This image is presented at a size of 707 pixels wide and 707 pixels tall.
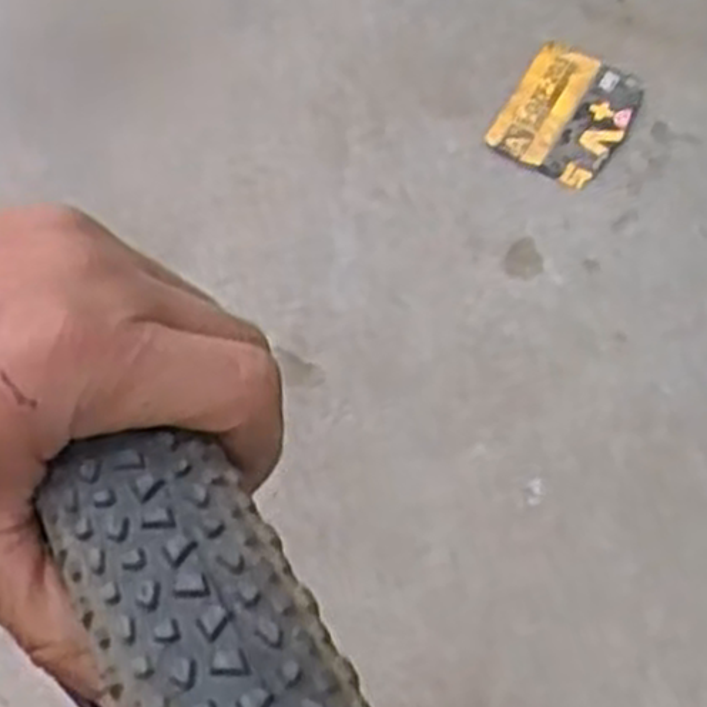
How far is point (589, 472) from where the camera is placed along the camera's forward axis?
4.421ft

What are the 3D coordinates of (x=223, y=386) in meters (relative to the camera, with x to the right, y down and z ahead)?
(-0.029, 0.008, 0.254)

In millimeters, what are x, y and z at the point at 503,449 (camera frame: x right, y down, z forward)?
(181, 116, 1374)

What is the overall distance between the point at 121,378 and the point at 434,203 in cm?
134.1

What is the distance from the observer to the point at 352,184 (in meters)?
1.548

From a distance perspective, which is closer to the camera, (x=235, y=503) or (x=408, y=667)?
(x=235, y=503)

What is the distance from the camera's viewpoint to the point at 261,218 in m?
1.484

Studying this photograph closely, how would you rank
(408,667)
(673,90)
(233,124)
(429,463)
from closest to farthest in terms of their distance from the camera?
(408,667) → (429,463) → (233,124) → (673,90)

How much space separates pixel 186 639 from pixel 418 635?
3.413ft

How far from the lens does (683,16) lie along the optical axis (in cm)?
178.7

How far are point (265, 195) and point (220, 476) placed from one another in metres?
1.268

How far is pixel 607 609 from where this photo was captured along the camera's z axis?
125.1 cm

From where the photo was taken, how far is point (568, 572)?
128.2cm

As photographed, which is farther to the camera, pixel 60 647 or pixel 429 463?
pixel 429 463

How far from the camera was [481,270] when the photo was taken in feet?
4.907

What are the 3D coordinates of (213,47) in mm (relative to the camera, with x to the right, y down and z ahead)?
(-195, -424, 1595)

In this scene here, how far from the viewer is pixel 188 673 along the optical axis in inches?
8.40

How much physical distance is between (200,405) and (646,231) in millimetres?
1365

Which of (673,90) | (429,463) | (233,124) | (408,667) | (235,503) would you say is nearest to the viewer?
(235,503)

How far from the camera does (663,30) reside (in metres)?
1.771

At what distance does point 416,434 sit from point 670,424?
305 millimetres

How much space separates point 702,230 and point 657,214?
0.210 feet

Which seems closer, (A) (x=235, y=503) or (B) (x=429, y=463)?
(A) (x=235, y=503)
